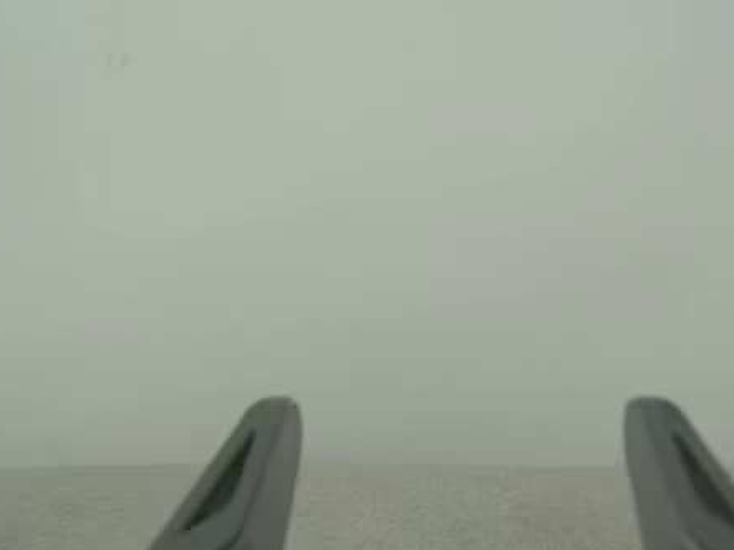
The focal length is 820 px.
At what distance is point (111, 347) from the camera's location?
2.411 ft

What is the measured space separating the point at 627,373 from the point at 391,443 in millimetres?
207

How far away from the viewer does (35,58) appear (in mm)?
684

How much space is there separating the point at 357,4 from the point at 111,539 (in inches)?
15.59

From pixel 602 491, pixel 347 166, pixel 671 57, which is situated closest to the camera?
pixel 602 491

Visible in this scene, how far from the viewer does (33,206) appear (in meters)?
0.720

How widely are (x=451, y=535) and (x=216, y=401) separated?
14.31 inches

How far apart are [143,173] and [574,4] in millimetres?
356

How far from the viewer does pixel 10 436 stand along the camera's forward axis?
792 millimetres

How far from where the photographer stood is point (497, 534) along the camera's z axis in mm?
396

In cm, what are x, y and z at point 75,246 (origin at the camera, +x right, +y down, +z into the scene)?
(-24.4, -2.2, 71.9)

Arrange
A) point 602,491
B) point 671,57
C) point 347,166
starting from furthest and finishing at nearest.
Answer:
point 347,166, point 671,57, point 602,491

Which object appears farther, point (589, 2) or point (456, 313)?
point (456, 313)

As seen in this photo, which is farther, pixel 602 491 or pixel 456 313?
pixel 456 313

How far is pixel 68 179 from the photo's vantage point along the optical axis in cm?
70.4

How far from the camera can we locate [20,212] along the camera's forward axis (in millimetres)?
725

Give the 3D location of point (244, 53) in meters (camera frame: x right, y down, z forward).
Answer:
(-0.089, -0.162, 0.637)

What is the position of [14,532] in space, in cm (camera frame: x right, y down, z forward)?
(-20.1, 14.8, 46.7)

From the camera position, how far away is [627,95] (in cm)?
56.9

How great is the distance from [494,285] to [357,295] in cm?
11.2

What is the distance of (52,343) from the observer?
751 millimetres

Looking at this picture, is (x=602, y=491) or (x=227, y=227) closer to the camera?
(x=602, y=491)

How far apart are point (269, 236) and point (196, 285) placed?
81 mm
